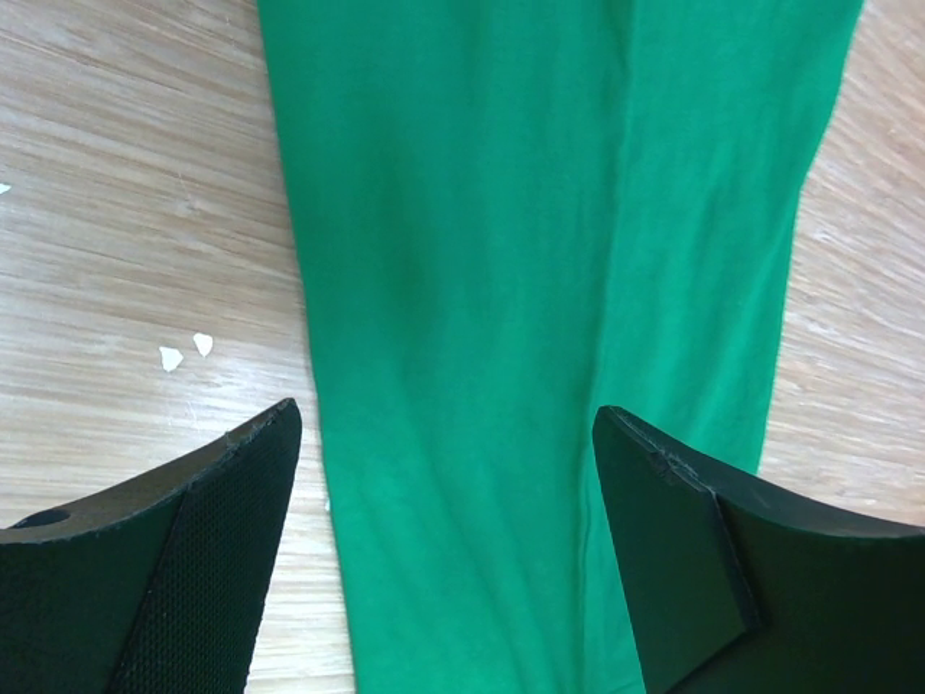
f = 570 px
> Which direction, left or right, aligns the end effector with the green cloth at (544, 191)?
I'm going with right.
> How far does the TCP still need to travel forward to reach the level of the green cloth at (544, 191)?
The green cloth at (544, 191): 3.3 inches.
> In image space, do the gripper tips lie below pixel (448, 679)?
No.
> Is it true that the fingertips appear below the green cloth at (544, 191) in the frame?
Yes.
